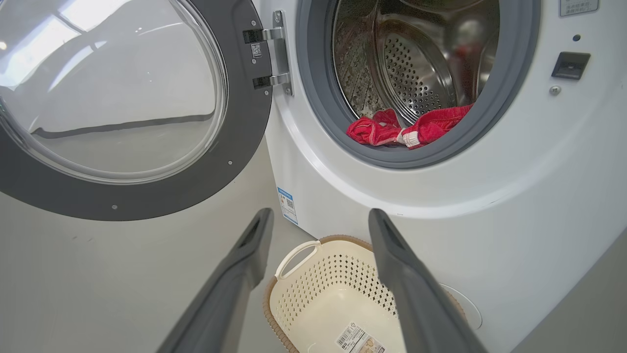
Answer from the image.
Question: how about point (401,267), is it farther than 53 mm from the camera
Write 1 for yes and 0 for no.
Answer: 1

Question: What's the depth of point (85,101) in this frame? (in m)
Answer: It's 0.323 m away.

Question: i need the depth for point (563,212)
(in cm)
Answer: Roughly 24.2 cm.

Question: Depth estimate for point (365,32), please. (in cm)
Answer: Point (365,32) sits about 64.9 cm away.

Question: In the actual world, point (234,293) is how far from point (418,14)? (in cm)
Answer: approx 75.1 cm

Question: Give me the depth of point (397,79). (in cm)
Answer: Maybe 69.8 cm.

